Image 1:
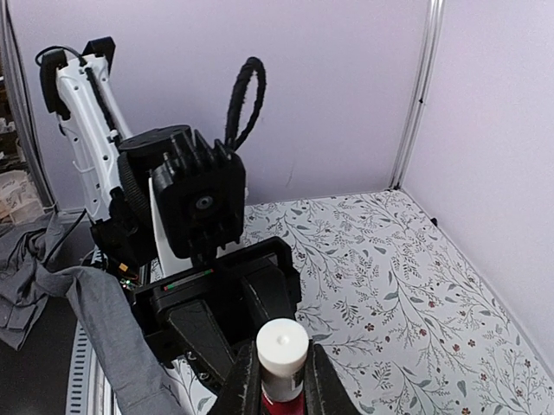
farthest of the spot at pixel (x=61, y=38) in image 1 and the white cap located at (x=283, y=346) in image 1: The spot at pixel (x=61, y=38) in image 1
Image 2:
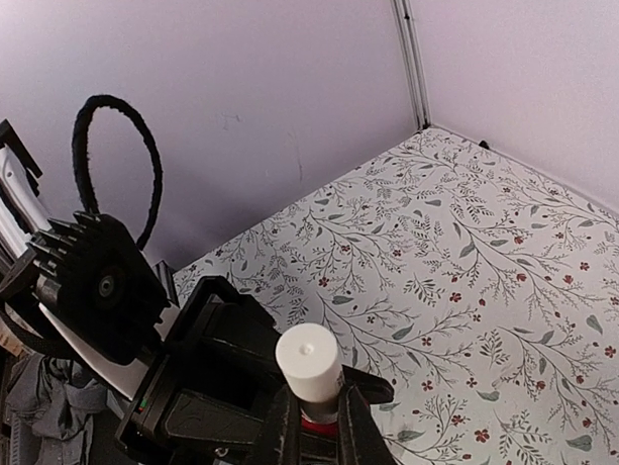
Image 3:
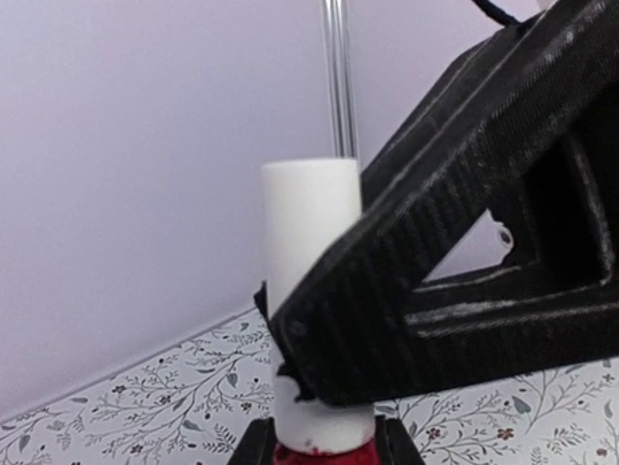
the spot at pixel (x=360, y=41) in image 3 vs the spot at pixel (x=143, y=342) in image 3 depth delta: 14.8cm
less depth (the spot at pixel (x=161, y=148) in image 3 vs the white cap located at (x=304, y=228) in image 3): The white cap located at (x=304, y=228) in image 3
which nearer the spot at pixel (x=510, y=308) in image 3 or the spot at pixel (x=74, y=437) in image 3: The spot at pixel (x=510, y=308) in image 3
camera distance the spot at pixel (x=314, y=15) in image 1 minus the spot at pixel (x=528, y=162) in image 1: 12.3cm
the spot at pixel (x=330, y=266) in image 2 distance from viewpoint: 56.8cm
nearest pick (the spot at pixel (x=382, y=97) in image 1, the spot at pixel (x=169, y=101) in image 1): The spot at pixel (x=169, y=101) in image 1
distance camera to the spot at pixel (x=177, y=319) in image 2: 15.9cm
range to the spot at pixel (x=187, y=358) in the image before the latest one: 13.5cm
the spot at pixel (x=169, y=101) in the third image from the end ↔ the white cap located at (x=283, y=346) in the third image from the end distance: 64.5cm
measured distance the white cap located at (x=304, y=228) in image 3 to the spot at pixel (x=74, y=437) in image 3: 54.3cm
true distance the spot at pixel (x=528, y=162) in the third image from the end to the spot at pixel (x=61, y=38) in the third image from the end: 100.4cm
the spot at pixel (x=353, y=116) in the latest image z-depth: 84.9cm
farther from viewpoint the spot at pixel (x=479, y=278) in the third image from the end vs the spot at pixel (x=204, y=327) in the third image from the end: The spot at pixel (x=479, y=278) in the third image from the end
